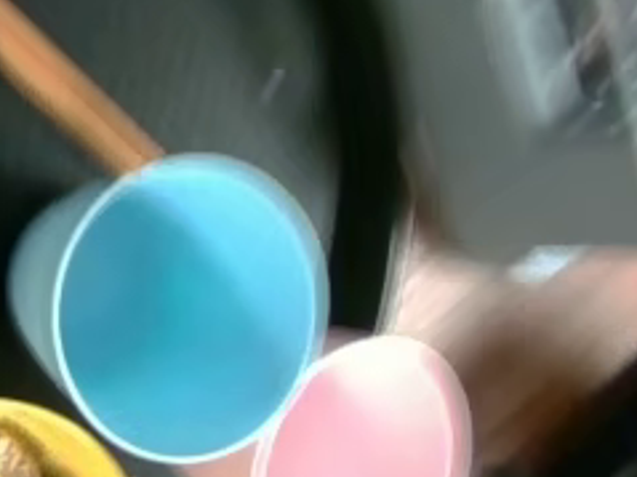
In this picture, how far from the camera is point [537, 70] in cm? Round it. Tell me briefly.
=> The camera is separated from point [537, 70] by 33 cm.
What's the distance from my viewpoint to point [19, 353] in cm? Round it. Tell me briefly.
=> Measured from the camera, point [19, 353] is 28 cm away.
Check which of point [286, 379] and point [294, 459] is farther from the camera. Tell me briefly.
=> In this photo, of point [286, 379] and point [294, 459], the more distant one is point [294, 459].
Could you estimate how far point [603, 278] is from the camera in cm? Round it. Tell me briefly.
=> Measured from the camera, point [603, 278] is 48 cm away.
